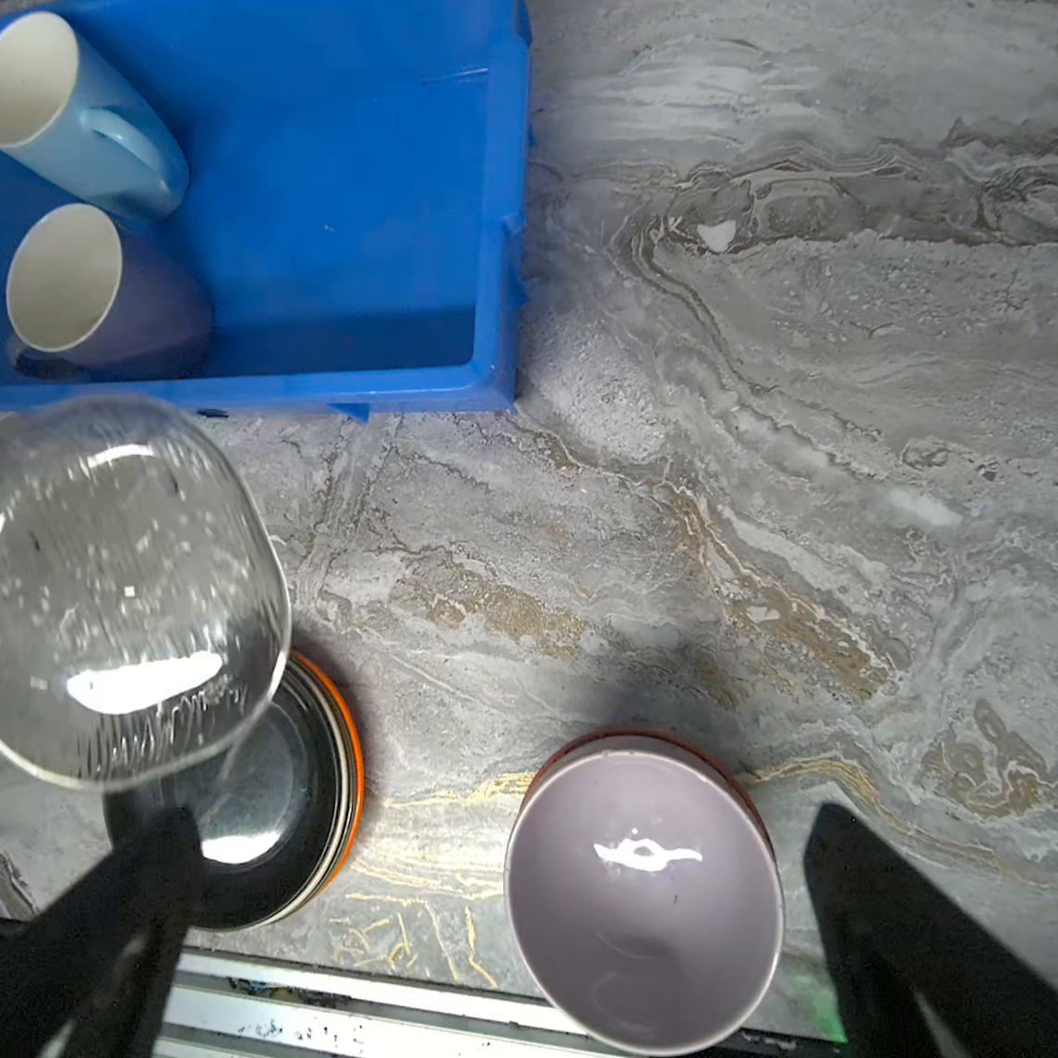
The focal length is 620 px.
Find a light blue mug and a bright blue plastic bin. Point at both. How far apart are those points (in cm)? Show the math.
Light blue mug: at (62, 114), depth ≈ 36.1 cm
Bright blue plastic bin: at (332, 71), depth ≈ 42.0 cm
Gap in the image plane ≈ 15.4 cm
Depth gap = 42.0 - 36.1 = 5.9 cm
Total distance = √(gap in the image plane² + depth gap²) = √(15.4² + 5.9²) = 16.5 cm
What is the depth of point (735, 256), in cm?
35.9
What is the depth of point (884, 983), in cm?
8.0
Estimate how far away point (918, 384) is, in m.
0.326
